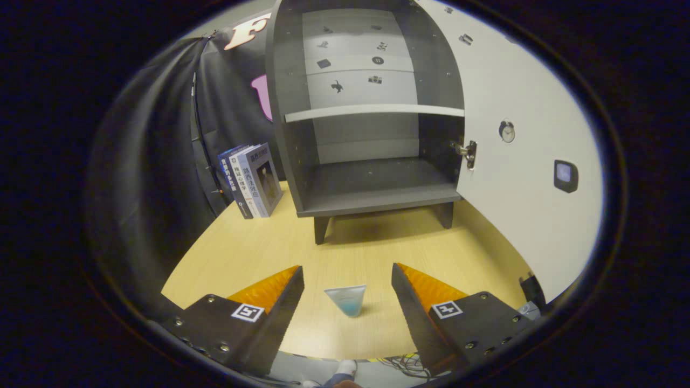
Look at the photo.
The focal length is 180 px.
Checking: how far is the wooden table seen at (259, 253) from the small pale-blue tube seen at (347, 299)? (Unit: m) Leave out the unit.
0.336
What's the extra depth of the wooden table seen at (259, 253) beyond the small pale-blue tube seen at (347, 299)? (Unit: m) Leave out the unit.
0.227
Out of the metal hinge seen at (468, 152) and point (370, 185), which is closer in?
metal hinge seen at (468, 152)
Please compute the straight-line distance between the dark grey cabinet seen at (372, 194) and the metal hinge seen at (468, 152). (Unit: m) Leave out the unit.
0.228
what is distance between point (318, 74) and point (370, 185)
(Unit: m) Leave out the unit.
0.454
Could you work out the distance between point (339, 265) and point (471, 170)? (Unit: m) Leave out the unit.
0.359
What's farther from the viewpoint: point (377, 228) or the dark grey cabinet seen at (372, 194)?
point (377, 228)
